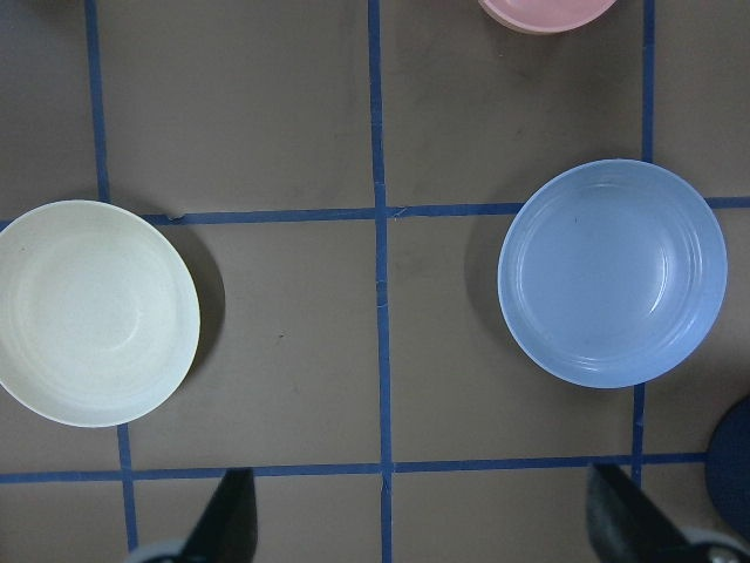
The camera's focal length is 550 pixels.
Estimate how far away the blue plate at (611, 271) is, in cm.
47.6
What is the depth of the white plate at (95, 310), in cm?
49.1
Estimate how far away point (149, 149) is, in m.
0.48
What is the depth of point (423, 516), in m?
0.52
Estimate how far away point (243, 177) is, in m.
0.49
